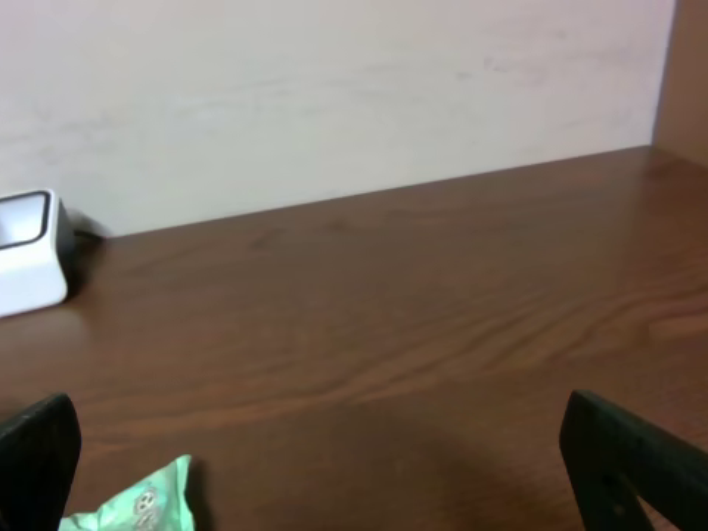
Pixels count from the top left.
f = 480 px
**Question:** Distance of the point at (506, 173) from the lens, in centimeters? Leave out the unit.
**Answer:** 65.9

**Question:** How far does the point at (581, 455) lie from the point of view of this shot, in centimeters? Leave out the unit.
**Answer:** 9.4

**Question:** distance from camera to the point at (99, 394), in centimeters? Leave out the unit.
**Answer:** 35.0

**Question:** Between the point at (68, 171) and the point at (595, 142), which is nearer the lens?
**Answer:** point at (68, 171)

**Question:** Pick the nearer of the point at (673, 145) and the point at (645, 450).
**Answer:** point at (645, 450)

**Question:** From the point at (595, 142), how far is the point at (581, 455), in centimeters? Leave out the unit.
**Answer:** 67.0

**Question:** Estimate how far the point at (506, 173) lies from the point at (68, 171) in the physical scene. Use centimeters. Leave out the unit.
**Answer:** 55.2

